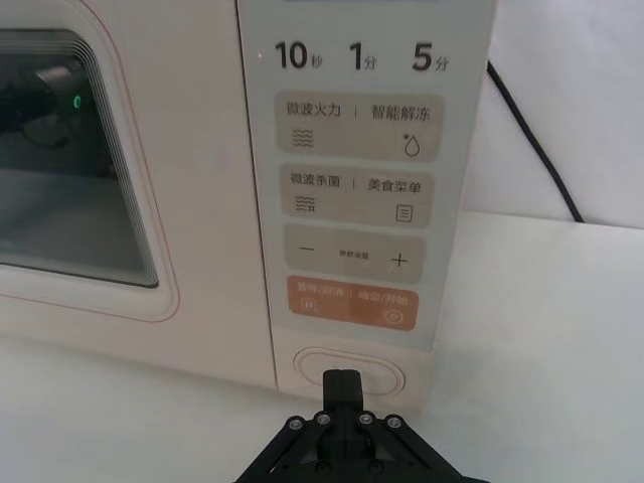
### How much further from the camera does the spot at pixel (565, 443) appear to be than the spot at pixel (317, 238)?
5.3 cm

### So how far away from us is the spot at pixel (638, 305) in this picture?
30.9 cm

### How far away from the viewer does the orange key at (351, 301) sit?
17.6 cm

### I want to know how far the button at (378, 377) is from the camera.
19.8 cm

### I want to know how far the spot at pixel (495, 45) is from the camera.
35.8 cm

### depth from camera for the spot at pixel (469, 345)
27.8 cm

